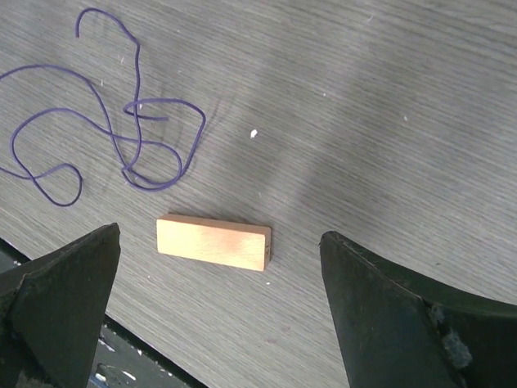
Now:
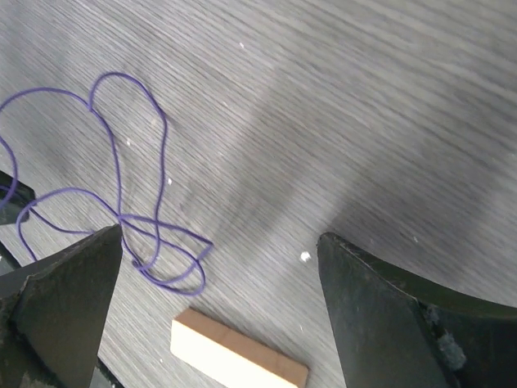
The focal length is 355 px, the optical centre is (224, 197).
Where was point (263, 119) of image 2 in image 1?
[208, 35]
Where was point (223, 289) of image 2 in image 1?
[195, 185]
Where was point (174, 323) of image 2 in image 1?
[158, 222]
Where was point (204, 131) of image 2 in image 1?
[164, 56]
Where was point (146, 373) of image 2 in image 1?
[136, 296]
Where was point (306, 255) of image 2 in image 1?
[254, 132]
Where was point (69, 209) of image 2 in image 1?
[50, 161]
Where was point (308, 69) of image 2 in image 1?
out of view
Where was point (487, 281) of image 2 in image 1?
[373, 109]
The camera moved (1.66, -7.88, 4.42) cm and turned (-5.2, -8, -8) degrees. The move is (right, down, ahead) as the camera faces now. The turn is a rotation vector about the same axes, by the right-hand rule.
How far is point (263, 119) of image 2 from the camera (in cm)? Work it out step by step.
Match in image 1: (208, 35)
Lens distortion: small
Corrected for the turn = (208, 35) rotated by (5.2, 8, 8) degrees = (284, -4)
Shift in y = -4 - 119 = -123 px
Pixels from centre = -4 - 197 = -201 px
Depth = (focal length · move down - pixels from centre · move ahead) / shift = (355 · (-7.88) - (-201) · 4.42) / (-123) = (-2797.4 - (-888.42)) / (-123) = -1908.98 / (-123) = 15.5 cm
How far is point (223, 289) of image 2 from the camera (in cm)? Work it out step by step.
Match in image 1: (195, 185)
Lens distortion: small
Corrected for the turn = (195, 185) rotated by (5.2, 8, 8) degrees = (249, 152)
Shift in y = 152 - 289 = -137 px
Pixels from centre = 152 - 197 = -45 px
Depth = (focal length · move down - pixels from centre · move ahead) / shift = (355 · (-7.88) - (-45) · 4.42) / (-137) = (-2797.4 - (-198.9)) / (-137) = -2598.5 / (-137) = 19.0 cm
